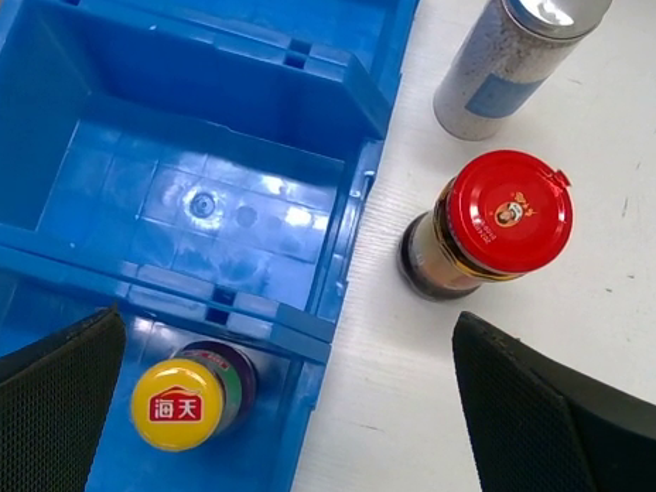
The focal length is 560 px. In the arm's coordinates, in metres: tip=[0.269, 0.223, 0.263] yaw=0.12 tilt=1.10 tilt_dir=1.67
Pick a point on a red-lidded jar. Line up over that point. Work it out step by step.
Red-lidded jar: pixel (499, 222)
Going straight down, the gripper lands at: (285, 353)
Error right in the picture ≈ 0.108 m
Error up in the picture ≈ 0.065 m
Picture right, in the arm's axes = (cos(yaw), sin(yaw)) = (cos(0.12), sin(0.12)) = (0.993, 0.120)
Picture up, in the arm's axes = (-sin(yaw), cos(yaw)) = (-0.120, 0.993)
Move = error right × picture right + error up × picture up = 0.108 × (0.993, 0.120) + 0.065 × (-0.120, 0.993) = (0.099, 0.078) m
Goal = tip + move = (0.269, 0.223) + (0.099, 0.078) = (0.368, 0.301) m
Distance to move = √(0.099² + 0.078²) = 0.126 m
Lined up before moving (within 0.02 m)? 0.126 ≥ 0.02, so no
